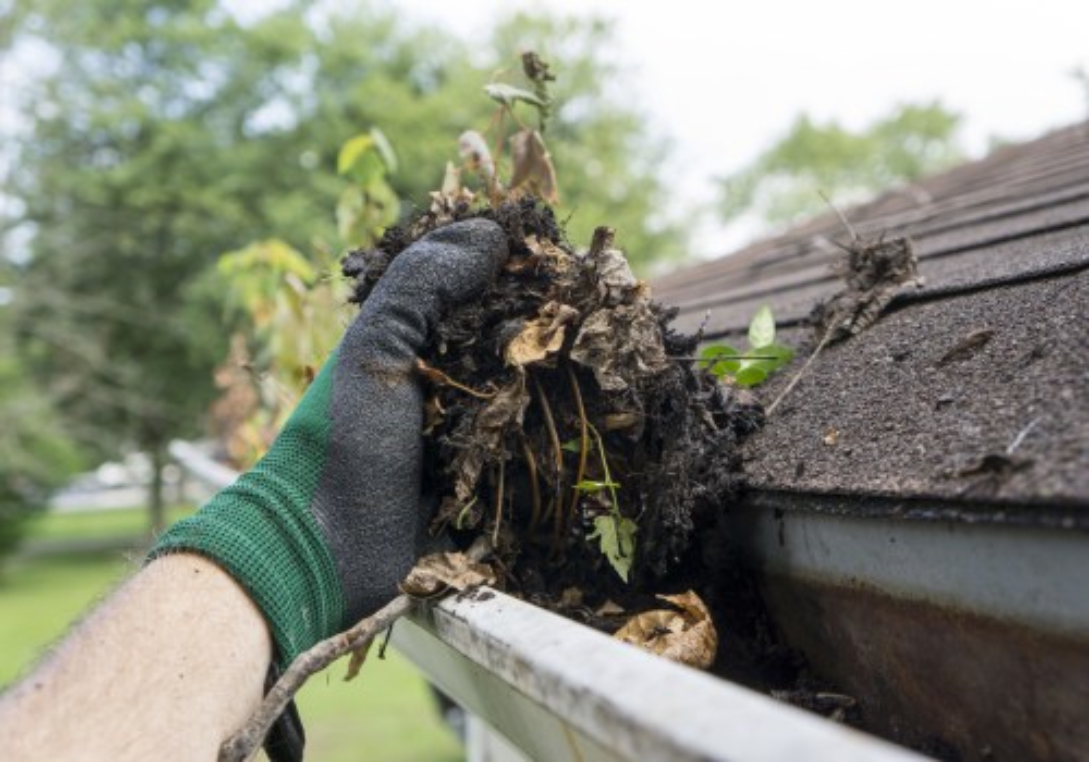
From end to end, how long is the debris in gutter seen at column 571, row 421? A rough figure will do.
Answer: 7 in
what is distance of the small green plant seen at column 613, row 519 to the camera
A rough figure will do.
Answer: 20 in
